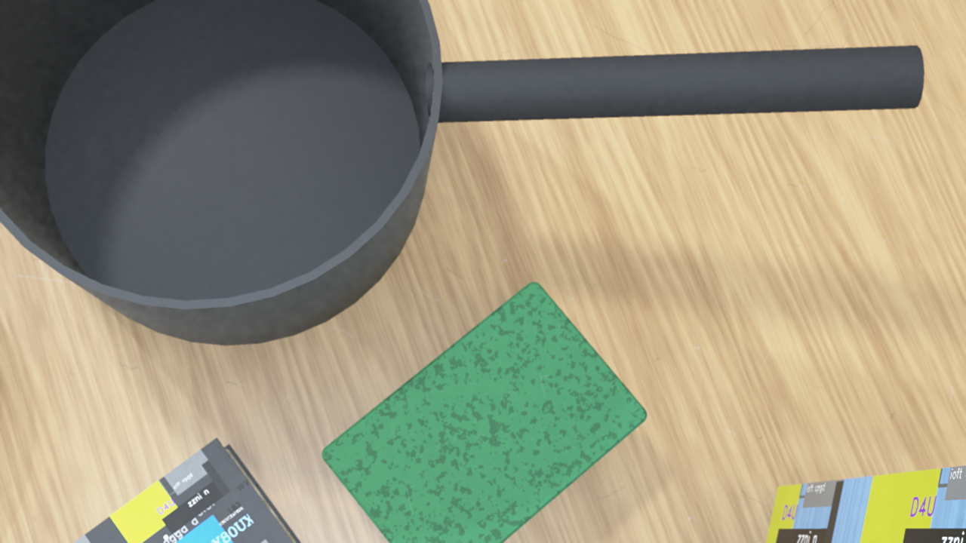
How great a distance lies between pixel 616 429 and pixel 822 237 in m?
0.140

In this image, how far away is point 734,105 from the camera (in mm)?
405

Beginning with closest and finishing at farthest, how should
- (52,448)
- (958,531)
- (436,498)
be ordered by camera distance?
1. (958,531)
2. (436,498)
3. (52,448)

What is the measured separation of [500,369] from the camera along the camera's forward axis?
0.448 meters

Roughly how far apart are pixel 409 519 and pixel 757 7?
28.3 centimetres

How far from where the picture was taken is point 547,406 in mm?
446

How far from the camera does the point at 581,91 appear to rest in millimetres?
406

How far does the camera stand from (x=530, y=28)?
521 mm

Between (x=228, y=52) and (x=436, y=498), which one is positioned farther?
(x=228, y=52)

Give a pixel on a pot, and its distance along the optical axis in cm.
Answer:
(304,140), 49.7 cm

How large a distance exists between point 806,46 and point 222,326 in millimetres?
293

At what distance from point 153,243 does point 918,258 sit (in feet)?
1.091

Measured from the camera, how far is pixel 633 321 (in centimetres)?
49.5

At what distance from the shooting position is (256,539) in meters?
0.430

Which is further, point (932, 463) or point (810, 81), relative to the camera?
point (932, 463)

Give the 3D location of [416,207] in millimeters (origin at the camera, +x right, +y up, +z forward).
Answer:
(-27, 26, 458)

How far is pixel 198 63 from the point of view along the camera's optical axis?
1.644 ft

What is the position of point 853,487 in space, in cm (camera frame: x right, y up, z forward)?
(12.9, -7.5, 40.2)
